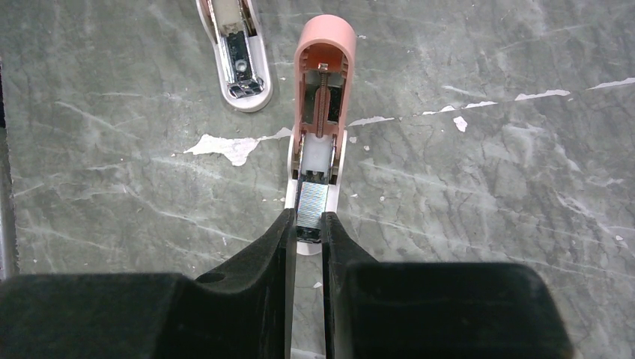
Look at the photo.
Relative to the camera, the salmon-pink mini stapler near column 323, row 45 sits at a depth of 11.5 centimetres.
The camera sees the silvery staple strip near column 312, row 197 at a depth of 15.4 centimetres.
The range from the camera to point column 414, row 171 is 17.8 centimetres.
